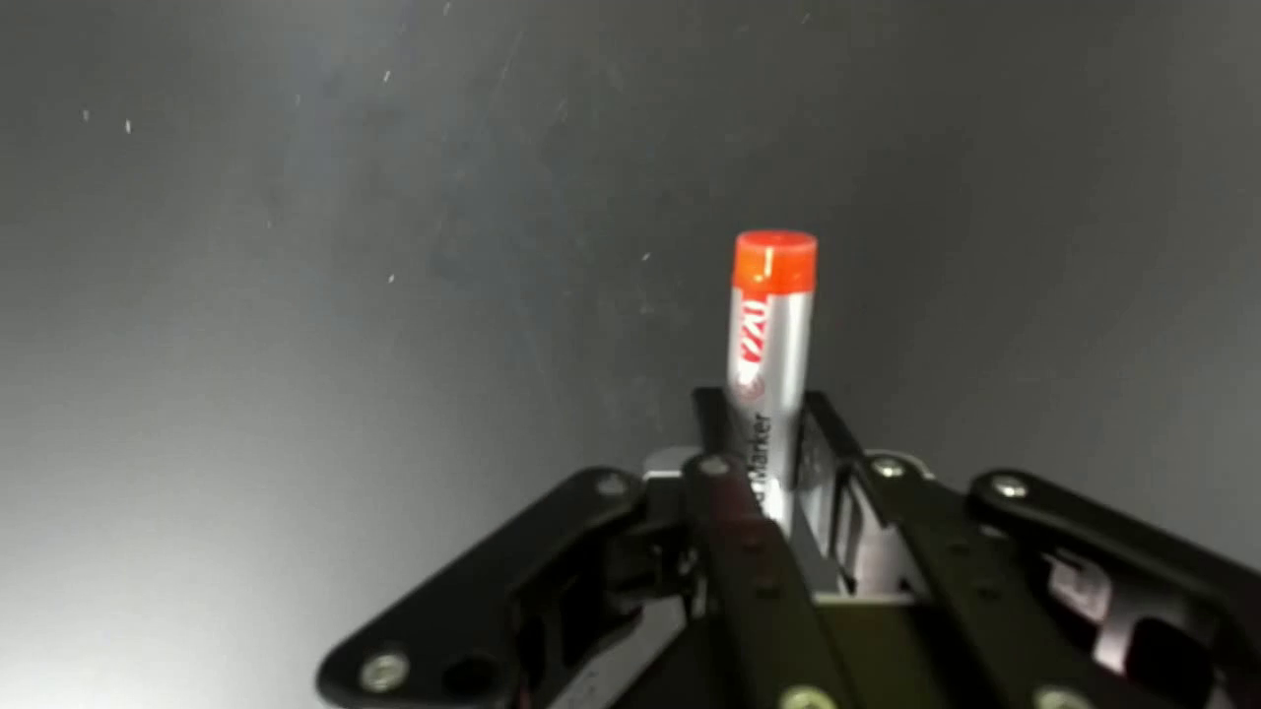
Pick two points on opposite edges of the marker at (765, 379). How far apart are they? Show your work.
Physical size ~ 1.6 cm
Edge pixels: (728, 376), (803, 383)
Size in pixels = sqrt((803 - 728)**2 + (383 - 376)**2) = 75 px
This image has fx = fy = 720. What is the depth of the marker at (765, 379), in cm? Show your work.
Distance = focal length * physical size / size in pixels = 720 * 1.6 / 75 = 15.4 cm
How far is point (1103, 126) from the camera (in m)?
0.26
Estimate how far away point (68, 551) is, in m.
0.26
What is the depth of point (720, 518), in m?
0.11
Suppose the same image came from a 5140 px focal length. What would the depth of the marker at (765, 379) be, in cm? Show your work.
Distance = focal length * physical size / size in pixels = 5140 * 1.6 / 75 = 109.7 cm
